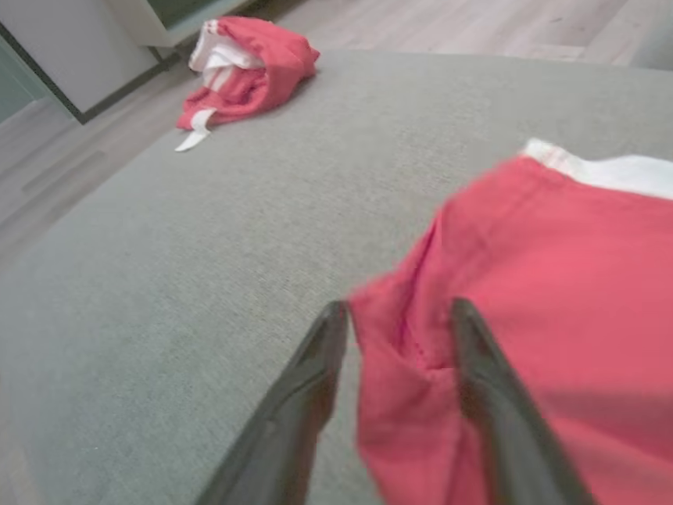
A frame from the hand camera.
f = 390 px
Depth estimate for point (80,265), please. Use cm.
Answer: roughly 35.8 centimetres
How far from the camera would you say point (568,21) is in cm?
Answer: roughly 105.5 centimetres
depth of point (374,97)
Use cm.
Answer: roughly 34.8 centimetres
